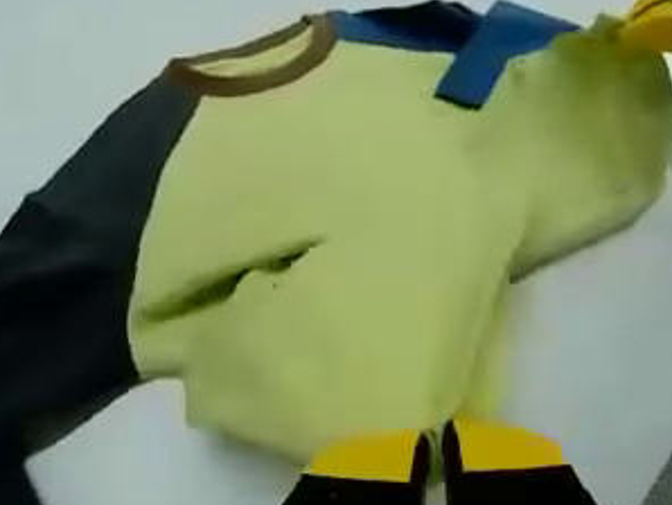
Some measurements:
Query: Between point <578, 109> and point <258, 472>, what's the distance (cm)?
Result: 26.3 centimetres.
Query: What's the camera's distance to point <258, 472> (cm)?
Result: 17.7 centimetres.
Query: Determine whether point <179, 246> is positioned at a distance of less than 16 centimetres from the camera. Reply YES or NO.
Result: NO.
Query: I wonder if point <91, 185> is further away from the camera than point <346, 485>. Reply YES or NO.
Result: YES.
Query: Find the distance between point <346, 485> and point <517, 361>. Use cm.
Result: 14.2 centimetres.
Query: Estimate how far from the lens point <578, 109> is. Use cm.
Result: 25.5 centimetres.
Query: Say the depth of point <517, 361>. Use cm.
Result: 20.4 centimetres.
